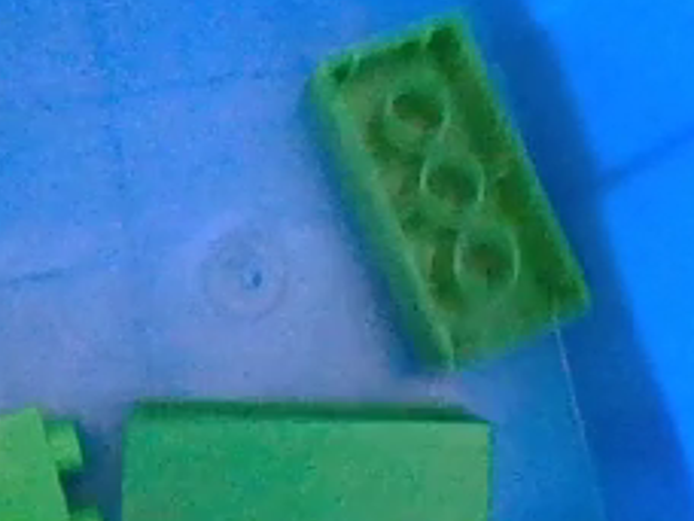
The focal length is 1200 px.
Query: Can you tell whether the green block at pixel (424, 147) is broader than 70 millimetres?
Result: no
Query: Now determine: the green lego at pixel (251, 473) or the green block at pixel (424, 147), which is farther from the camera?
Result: Farther: the green block
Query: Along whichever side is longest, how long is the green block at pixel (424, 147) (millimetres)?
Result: It's about 64 millimetres long.
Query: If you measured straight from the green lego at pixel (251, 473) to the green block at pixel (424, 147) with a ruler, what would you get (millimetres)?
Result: 73 millimetres
